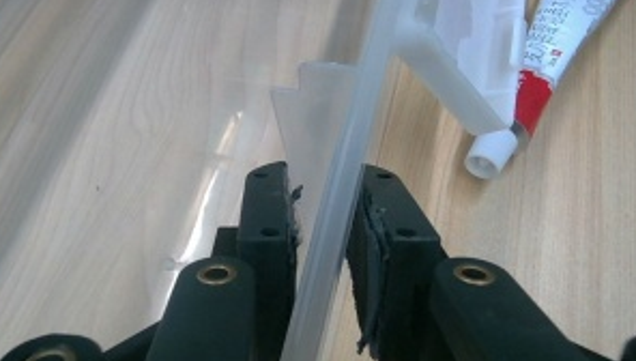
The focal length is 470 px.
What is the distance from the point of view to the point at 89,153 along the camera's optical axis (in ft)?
0.69

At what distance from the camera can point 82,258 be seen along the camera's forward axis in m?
0.18

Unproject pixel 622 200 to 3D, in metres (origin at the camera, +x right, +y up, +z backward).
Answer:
(0.115, -0.008, -0.185)

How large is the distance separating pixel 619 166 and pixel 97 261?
0.21 meters

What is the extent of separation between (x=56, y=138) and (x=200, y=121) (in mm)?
71

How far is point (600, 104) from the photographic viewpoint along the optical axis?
0.21 meters

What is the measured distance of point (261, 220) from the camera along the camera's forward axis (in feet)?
0.29

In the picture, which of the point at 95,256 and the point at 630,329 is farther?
the point at 95,256

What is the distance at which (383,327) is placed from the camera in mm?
82

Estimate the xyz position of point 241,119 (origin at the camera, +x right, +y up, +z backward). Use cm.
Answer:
(-3.6, 2.8, -21.6)

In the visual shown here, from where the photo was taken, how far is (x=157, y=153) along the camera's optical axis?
8.24 inches

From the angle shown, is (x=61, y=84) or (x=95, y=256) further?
(x=61, y=84)

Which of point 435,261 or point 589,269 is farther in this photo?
point 589,269

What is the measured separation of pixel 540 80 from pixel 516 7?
44mm

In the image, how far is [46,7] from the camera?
0.871 feet

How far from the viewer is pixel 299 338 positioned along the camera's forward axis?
0.270ft

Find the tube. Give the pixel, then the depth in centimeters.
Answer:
[551,39], 20.7 centimeters

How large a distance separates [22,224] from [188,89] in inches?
3.83
